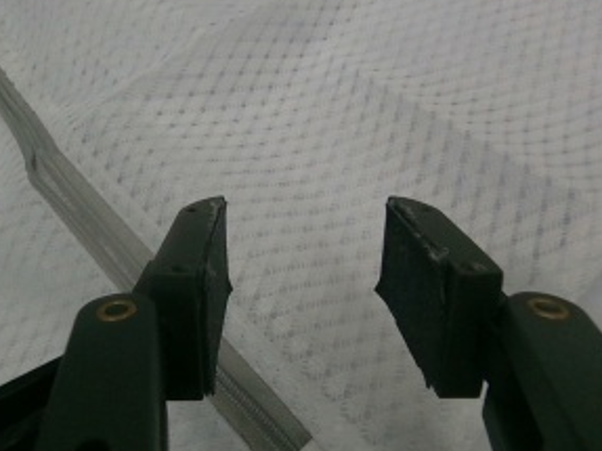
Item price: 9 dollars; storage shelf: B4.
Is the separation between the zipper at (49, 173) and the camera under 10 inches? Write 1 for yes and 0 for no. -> 1
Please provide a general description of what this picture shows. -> The picture shows the black fingers of a gripper positioned above white mesh fabric that has a grey zipper running diagonally across the left side.
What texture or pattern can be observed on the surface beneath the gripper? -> The surface has a mesh texture with a regular pattern of small openings.
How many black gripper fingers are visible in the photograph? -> Two gripper fingers.
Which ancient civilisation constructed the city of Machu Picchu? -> Machu Picchu was constructed by the Inca civilisation.
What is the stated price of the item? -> The stated price of the item is 9 dollars.
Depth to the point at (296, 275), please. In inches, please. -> The camera is 5.9 inches from the point at (296, 275).
